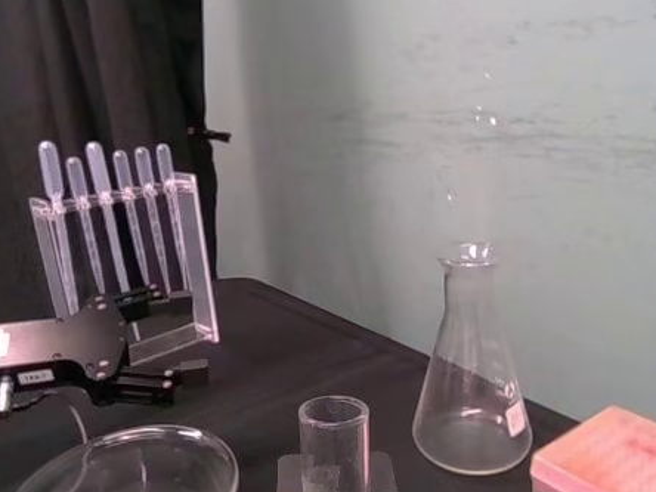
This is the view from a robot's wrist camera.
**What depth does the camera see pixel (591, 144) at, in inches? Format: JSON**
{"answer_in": 26.8}

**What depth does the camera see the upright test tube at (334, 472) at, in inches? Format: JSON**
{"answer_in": 5.7}

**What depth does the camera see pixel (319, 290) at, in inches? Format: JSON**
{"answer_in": 49.5}

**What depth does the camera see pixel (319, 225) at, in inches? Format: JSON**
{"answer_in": 47.0}

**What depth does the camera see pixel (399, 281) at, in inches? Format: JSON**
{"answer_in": 40.5}

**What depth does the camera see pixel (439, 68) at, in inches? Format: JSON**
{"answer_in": 33.0}

